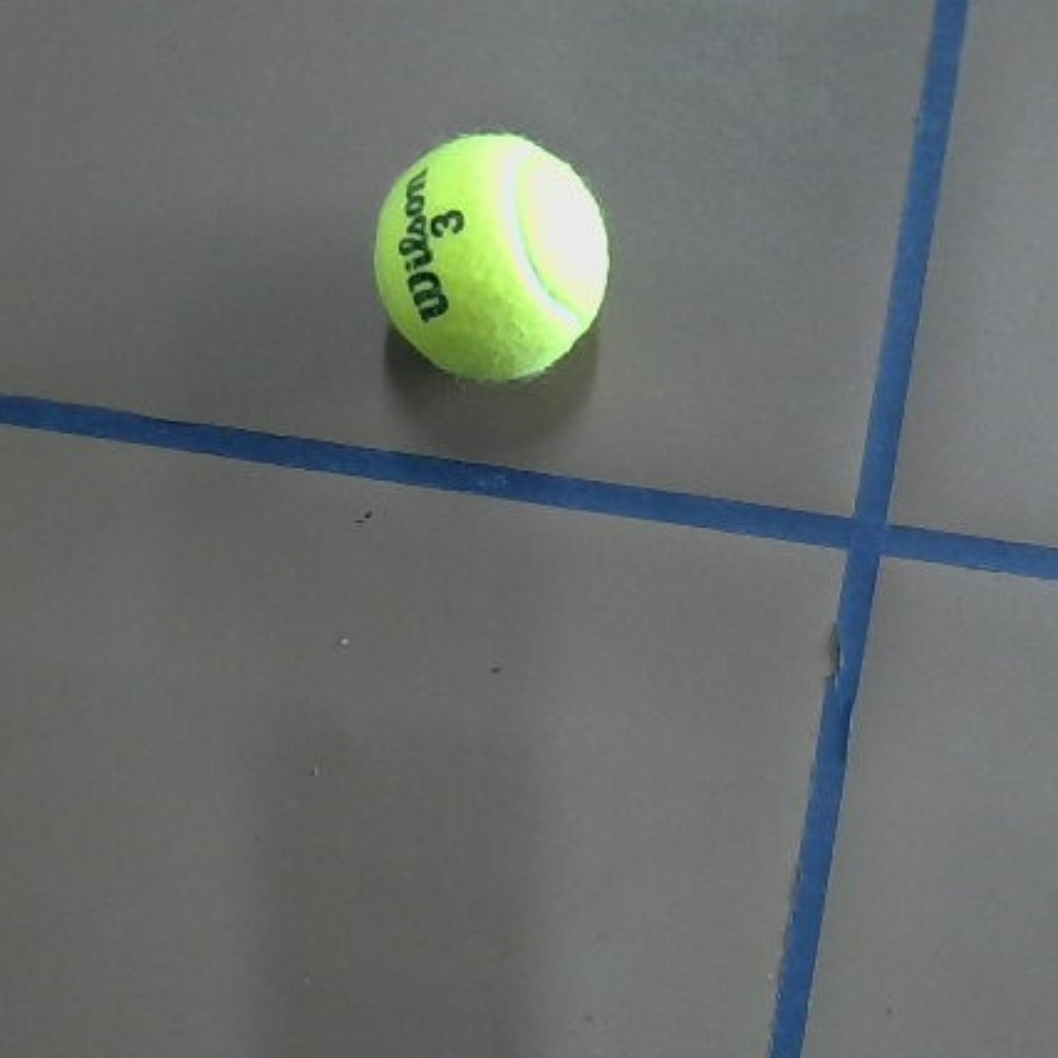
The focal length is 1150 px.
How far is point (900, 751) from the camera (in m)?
0.36
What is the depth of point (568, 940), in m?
0.37
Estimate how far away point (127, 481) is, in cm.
37.6
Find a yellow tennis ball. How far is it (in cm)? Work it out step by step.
Location: (489, 224)
Edge pixels: (406, 170), (576, 340)
Apparent size = sqrt((576 - 406)^2 + (340 - 170)^2) = 240 px
Actual size ≈ 6.5 cm
Depth = focal length * actual size / apparent size = 1150 * 6.5 / 240 = 31.1 cm
